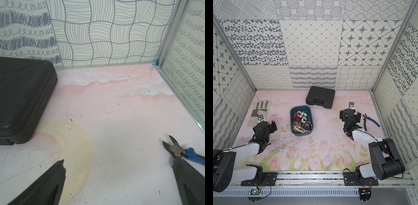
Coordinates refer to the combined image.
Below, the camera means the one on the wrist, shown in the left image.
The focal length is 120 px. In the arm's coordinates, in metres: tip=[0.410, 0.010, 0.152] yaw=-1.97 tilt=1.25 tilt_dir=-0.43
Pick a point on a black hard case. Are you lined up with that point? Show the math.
Black hard case: pixel (1, 99)
Going straight down, the gripper lands at: (110, 194)
Offset right in the image: about -0.203 m
Offset up in the image: about 0.110 m
Image right, in the arm's axes = (cos(yaw), sin(yaw)) = (cos(-1.97), sin(-1.97)) = (-0.389, -0.921)
Image up, in the arm's axes = (-sin(yaw), cos(yaw)) = (0.921, -0.389)
Move = offset right * image right + offset up * image up = -0.203 * (-0.389, -0.921) + 0.110 * (0.921, -0.389) = (0.180, 0.144) m
Goal = tip + move = (0.410, 0.010) + (0.180, 0.144) = (0.590, 0.154) m
Distance to move = sqrt(0.180^2 + 0.144^2) = 0.231 m
Lined up (within 0.02 m)? 0.231 >= 0.02, so no
